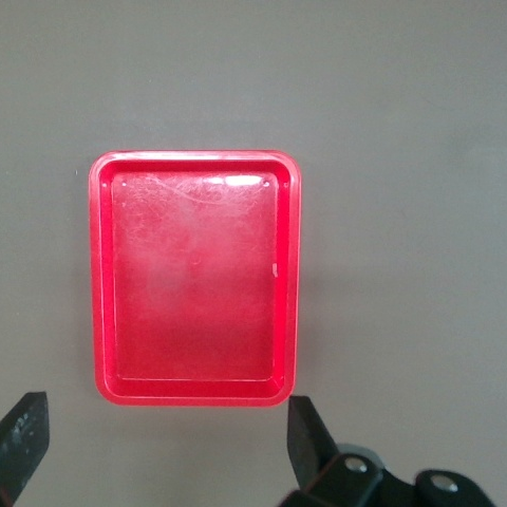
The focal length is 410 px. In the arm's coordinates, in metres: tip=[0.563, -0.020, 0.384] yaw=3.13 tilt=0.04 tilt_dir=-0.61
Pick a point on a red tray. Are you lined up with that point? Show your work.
Red tray: at (194, 229)
Going straight down, the gripper lands at: (198, 272)
Gap right in the image ≈ -0.004 m
Gap up in the image ≈ 0.058 m
Image right, in the arm's axes = (cos(yaw), sin(yaw)) = (cos(3.13), sin(3.13)) = (-1.000, 0.012)
Image up, in the arm's axes = (-sin(yaw), cos(yaw)) = (-0.012, -1.000)
Move = gap right × image right + gap up × image up = -0.004 × (-1.000, 0.012) + 0.058 × (-0.012, -1.000) = (0.003, -0.058) m
Goal = tip + move = (0.563, -0.020) + (0.003, -0.058) = (0.566, -0.078) m
Length of the move = √(0.003² + (-0.058)²) = 0.058 m
Lined up (within 0.02 m)? 0.058 ≥ 0.02, so no
